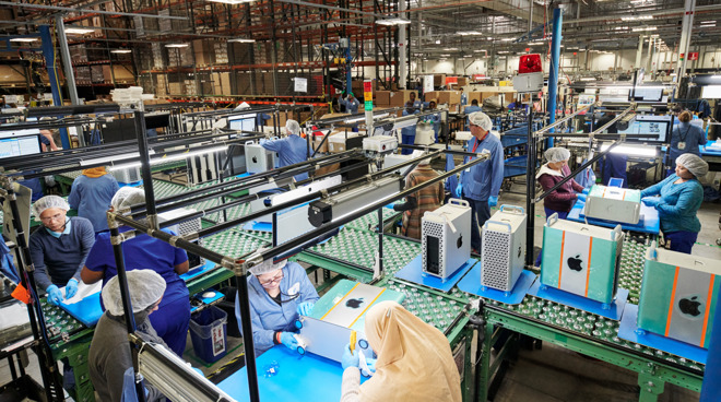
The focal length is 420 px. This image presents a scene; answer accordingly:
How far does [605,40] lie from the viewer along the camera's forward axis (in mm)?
23578

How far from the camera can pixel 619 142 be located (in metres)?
3.58

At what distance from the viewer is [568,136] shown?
3.27 m

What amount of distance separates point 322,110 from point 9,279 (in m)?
10.1

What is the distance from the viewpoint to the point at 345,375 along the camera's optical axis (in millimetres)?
2090

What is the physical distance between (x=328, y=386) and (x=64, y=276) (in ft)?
9.36

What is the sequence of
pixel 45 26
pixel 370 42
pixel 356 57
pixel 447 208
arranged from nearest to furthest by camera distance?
pixel 447 208
pixel 45 26
pixel 356 57
pixel 370 42

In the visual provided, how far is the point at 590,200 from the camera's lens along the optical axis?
4.25 m

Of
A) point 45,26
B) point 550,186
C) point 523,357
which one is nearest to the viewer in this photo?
point 523,357

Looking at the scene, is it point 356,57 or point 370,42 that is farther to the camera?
point 370,42

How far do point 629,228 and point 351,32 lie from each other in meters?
13.1

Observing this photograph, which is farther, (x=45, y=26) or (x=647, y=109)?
(x=45, y=26)

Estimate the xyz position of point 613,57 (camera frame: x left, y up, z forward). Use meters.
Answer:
(-17.71, 10.06, 29.44)

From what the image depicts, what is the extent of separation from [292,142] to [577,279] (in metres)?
4.76

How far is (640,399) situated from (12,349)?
4025 mm

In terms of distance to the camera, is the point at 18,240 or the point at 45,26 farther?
the point at 45,26

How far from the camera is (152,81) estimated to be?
57.0ft

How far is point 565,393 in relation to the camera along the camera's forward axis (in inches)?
142

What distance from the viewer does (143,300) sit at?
91.6 inches

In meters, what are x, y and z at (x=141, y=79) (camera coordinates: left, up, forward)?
(9.39, 5.22, 18.02)

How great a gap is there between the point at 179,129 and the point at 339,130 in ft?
11.2

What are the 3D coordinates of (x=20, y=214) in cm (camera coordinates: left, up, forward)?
(207, -8, 256)

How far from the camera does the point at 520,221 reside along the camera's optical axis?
3.08 m
